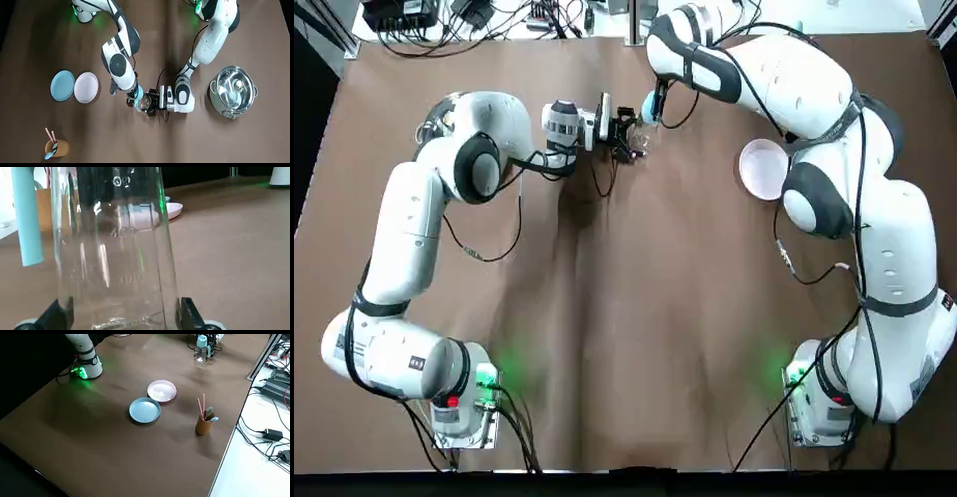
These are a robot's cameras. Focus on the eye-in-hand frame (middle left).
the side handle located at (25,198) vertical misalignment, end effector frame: Up 8.1 centimeters
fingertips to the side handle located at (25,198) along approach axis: 0.8 centimeters
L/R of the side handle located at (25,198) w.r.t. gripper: Left
